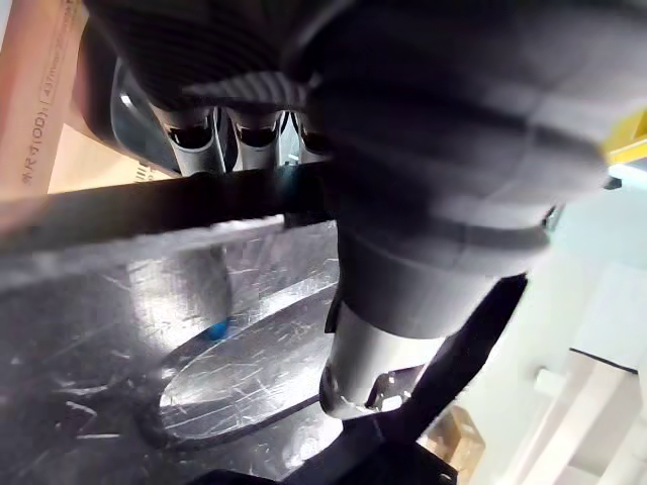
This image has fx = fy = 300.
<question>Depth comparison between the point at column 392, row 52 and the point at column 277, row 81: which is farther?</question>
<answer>The point at column 277, row 81</answer>
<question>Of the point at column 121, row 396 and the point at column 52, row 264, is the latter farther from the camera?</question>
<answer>No</answer>
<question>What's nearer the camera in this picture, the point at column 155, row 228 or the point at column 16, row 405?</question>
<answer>The point at column 155, row 228</answer>
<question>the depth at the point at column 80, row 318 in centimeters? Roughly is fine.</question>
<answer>11 cm</answer>
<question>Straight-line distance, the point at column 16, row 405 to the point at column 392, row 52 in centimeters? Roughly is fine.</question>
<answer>18 cm</answer>
